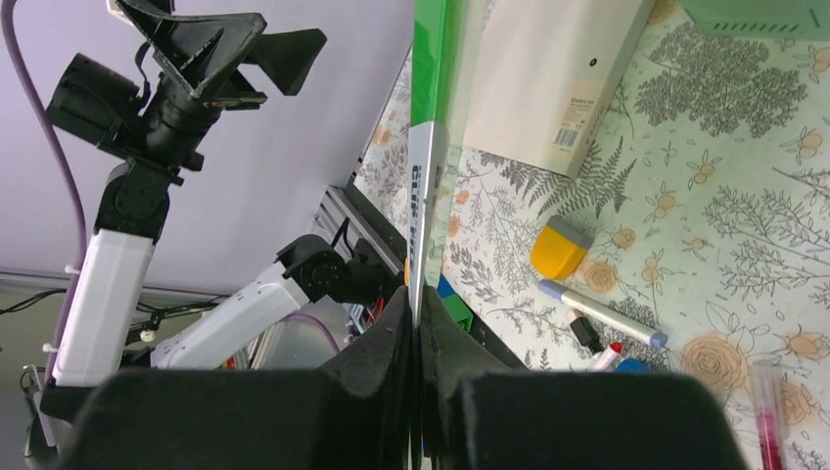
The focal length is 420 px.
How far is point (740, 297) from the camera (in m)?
0.293
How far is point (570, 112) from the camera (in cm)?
41.4
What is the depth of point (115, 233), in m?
0.418
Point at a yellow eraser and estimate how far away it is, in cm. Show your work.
Pixel: (563, 244)
Edge pixels: (544, 276), (572, 228)
Span in the image = √((572 - 544)² + (276 - 228)²) = 56 px
Actual span ≈ 5.2 cm
Depth = focal length × actual span / span in the image = 420 × 5.2 / 56 = 39.0 cm
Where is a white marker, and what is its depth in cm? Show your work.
Pixel: (641, 332)
Edge pixels: (538, 283), (665, 343)
Span in the image = √((665 - 538)² + (343 - 283)²) = 140 px
Actual span ≈ 12.0 cm
Depth = focal length × actual span / span in the image = 420 × 12.0 / 140 = 36.0 cm
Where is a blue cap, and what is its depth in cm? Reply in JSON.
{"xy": [548, 286], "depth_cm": 40.6}
